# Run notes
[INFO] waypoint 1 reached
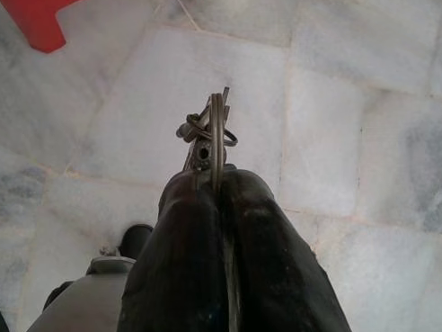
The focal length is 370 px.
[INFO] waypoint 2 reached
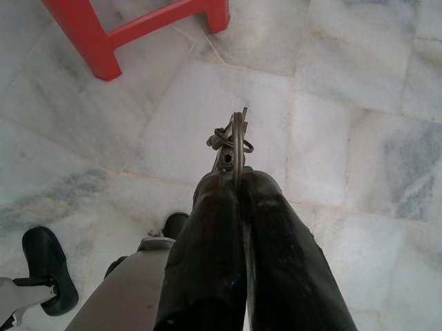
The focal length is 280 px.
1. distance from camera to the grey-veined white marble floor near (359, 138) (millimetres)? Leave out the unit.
683
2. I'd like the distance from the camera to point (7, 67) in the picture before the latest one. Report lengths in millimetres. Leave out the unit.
609
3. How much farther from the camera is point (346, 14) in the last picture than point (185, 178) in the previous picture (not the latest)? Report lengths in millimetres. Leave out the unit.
614
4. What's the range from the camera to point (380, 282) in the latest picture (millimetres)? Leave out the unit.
674
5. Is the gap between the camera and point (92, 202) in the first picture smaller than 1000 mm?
yes
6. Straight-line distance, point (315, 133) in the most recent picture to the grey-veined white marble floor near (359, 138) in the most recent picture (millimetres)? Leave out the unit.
114
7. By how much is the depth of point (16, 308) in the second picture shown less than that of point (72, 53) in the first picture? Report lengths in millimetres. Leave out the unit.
179
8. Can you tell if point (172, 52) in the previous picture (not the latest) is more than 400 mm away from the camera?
yes
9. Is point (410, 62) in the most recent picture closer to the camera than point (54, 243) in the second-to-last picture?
no
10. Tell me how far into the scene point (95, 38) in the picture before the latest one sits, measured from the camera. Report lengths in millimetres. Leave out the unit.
631
